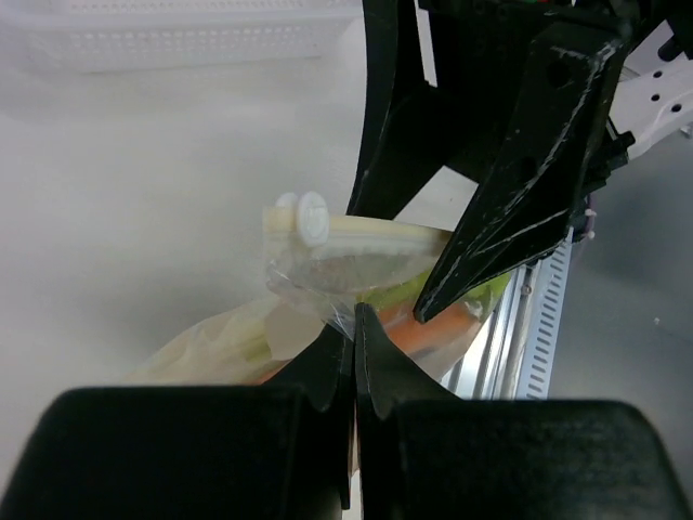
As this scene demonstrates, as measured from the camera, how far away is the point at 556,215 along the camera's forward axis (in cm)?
17.8

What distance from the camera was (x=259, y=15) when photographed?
38.0cm

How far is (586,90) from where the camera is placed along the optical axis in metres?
0.123

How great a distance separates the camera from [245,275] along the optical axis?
413mm

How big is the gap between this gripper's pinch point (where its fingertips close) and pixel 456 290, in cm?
5.7

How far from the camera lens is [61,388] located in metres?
0.344

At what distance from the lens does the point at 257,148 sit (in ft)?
1.492

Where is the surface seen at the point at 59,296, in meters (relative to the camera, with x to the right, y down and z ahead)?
(-0.254, 0.031, 0.362)

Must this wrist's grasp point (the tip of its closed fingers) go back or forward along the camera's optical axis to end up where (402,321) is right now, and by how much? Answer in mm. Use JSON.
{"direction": "forward", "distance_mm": 43}

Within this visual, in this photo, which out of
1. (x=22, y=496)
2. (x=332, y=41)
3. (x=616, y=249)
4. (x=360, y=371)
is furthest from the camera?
(x=616, y=249)

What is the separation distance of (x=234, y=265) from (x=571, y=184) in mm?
322

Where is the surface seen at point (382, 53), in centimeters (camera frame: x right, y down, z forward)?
(1.2, -8.4, 17.1)

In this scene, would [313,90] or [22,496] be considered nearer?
[22,496]

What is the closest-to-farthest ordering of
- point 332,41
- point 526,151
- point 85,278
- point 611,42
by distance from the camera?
1. point 611,42
2. point 526,151
3. point 85,278
4. point 332,41

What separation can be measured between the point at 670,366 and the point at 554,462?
0.643m

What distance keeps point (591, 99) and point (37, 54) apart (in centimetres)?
50.5

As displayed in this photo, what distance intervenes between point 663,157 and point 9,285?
2.749 ft

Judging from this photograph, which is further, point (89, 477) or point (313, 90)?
point (313, 90)

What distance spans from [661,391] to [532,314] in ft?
0.644

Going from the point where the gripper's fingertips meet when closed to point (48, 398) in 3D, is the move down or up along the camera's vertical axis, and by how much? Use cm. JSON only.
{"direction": "down", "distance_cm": 9.2}

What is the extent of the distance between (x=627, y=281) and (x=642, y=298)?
3.0cm

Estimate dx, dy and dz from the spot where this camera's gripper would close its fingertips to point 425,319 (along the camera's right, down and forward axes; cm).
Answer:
(3.0, 0.6, 3.3)

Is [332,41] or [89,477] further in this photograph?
[332,41]

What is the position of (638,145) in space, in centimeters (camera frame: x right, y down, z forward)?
(26.9, -10.8, 39.3)

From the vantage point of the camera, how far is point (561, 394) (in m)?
0.475

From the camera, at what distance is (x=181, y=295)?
39.1 centimetres

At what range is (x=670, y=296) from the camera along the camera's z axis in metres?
0.563
